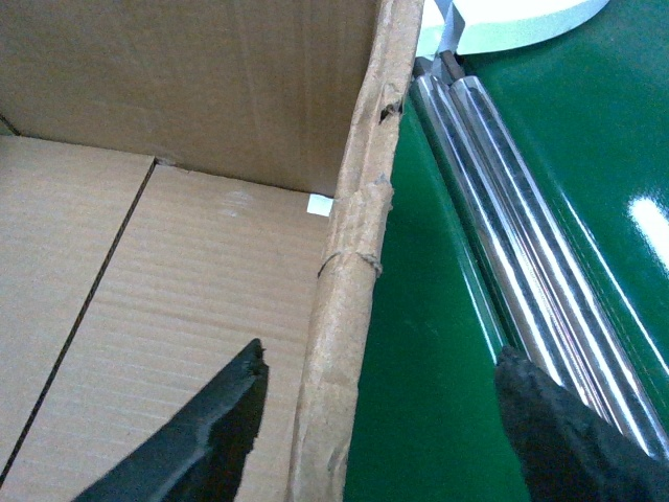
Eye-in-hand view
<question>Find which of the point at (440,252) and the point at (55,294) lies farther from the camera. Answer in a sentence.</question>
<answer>Ranking the point at (440,252) and the point at (55,294) by depth, the farther comes out as the point at (440,252).</answer>
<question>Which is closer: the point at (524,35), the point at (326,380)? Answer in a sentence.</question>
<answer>Comparing the point at (524,35) with the point at (326,380), the nearer to the camera is the point at (326,380).</answer>
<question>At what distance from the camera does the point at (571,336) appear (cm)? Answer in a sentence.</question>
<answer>The point at (571,336) lies at roughly 28.8 centimetres from the camera.</answer>
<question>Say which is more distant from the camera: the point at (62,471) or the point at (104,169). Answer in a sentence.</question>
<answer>Comparing how far the point at (62,471) and the point at (104,169) are from the camera, the farther is the point at (104,169).</answer>
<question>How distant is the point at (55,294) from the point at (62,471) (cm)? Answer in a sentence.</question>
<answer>distance from the point at (62,471) to the point at (55,294) is roughly 10.4 centimetres</answer>
